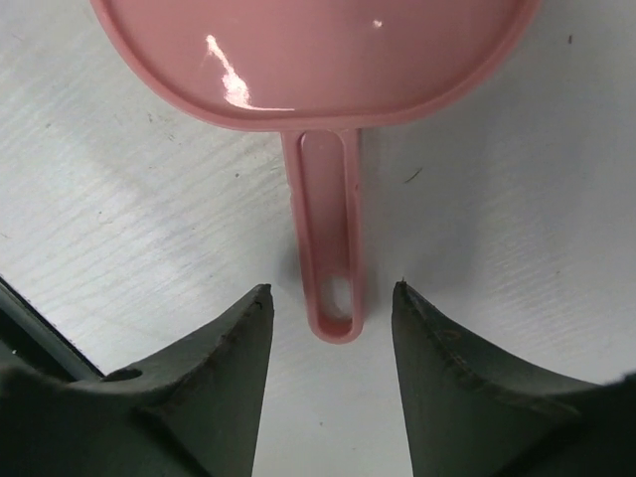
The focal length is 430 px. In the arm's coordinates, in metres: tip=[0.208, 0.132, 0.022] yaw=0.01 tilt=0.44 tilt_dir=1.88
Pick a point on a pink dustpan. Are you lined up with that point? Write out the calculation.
Pink dustpan: at (307, 69)
Going straight down, the gripper lands at: (334, 284)
Offset right in the image: about -0.005 m
Offset up in the image: about 0.073 m
Image right, in the arm's axes = (cos(yaw), sin(yaw)) = (cos(0.01), sin(0.01)) = (1.000, 0.010)
Image up, in the arm's axes = (-sin(yaw), cos(yaw)) = (-0.010, 1.000)
Move = offset right * image right + offset up * image up = -0.005 * (1.000, 0.010) + 0.073 * (-0.010, 1.000) = (-0.006, 0.073) m
Goal = tip + move = (0.208, 0.132) + (-0.006, 0.073) = (0.202, 0.205) m
Length of the move = sqrt((-0.006)^2 + 0.073^2) = 0.073 m
Lined up (within 0.02 m)? 0.073 >= 0.02, so no
